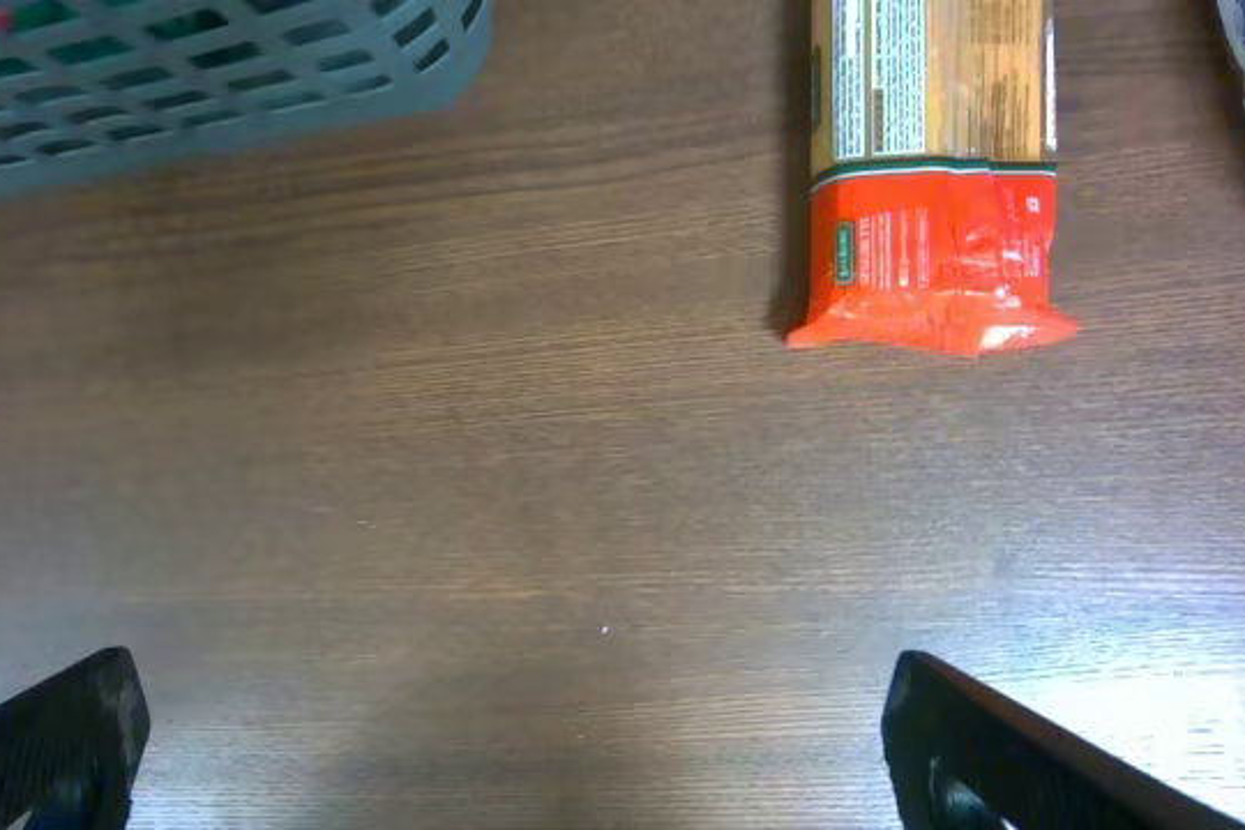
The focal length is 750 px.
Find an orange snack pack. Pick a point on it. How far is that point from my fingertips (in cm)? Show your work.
Where the fingertips would meet: at (515, 688), depth ≈ 9.5 cm
Orange snack pack: at (934, 68), depth ≈ 27.8 cm
Ahead = object depth - fingertip depth = 27.8 - 9.5 = 18.3 cm
Right of the fingertips ≈ 15.7 cm
Down from the fingertips ≈ -16.5 cm
Total distance = sqrt(ahead^2 + right^2 + down^2) = sqrt(18.3^2 + 15.7^2 + (-16.5)^2) = 29.2 cm
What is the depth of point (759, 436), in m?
0.314
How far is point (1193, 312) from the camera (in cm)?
28.3
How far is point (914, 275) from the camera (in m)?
0.272
